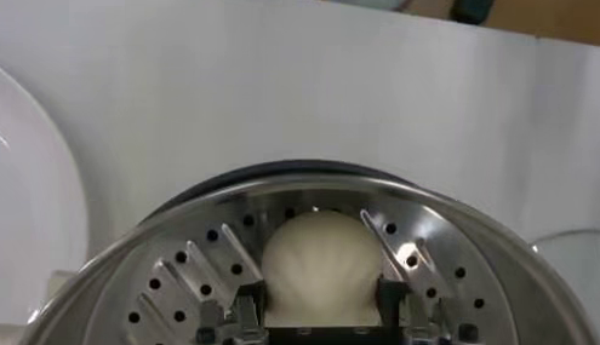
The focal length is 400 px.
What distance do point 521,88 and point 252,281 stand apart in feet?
1.073

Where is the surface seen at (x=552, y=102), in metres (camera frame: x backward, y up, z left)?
(-0.397, 0.070, -0.251)

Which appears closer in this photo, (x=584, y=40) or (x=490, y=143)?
(x=490, y=143)

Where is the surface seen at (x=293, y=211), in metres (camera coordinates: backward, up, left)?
(-0.236, -0.023, 0.004)

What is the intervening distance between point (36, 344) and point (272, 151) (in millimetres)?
248

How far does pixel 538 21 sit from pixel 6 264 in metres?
1.346

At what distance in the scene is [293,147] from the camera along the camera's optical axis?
380mm

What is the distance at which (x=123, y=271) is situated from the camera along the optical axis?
230 millimetres

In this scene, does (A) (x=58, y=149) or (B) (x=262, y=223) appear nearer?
(B) (x=262, y=223)

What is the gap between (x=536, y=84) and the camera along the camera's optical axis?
395mm

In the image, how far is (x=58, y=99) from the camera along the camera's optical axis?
1.188 feet

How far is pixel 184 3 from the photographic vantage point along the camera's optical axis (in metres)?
0.365

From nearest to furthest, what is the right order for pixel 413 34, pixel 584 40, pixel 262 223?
1. pixel 262 223
2. pixel 413 34
3. pixel 584 40

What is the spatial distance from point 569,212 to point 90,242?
1.566 ft

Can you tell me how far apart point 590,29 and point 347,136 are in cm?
119.2

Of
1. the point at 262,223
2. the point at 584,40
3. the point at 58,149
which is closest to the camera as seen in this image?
the point at 262,223

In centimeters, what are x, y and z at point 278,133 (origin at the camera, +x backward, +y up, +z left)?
(-37.8, 3.6, 2.0)

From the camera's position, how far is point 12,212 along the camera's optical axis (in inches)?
14.12

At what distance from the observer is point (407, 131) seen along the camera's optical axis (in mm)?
387

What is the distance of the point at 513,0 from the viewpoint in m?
1.144

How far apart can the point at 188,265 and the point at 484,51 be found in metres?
0.336

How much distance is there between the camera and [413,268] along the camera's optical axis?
24.5 cm

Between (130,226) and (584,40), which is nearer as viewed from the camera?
(130,226)
